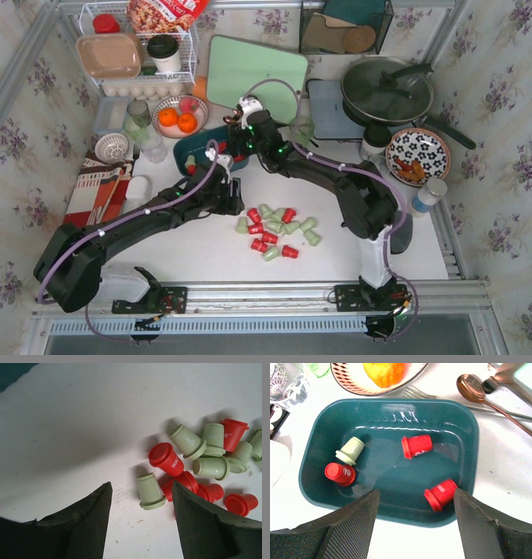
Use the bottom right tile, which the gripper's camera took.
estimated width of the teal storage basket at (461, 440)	6 inches
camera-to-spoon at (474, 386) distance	11 inches
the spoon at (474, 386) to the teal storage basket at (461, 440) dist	4 inches
